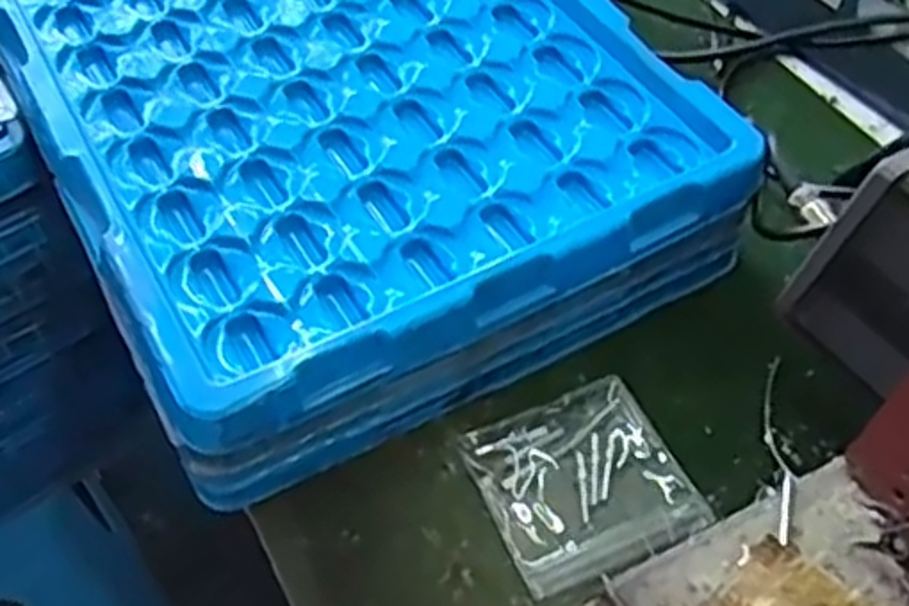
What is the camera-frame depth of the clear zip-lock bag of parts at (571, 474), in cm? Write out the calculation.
Edges: (495, 525), (663, 441)
Actual size parallel to the image plane ≈ 7.6 cm
Apparent size = √((663 - 495)² + (525 - 441)²) = 188 px
Focal length ≈ 1020 px
Depth = focal length × actual size / apparent size = 1020 × 7.6 / 188 = 41.2 cm
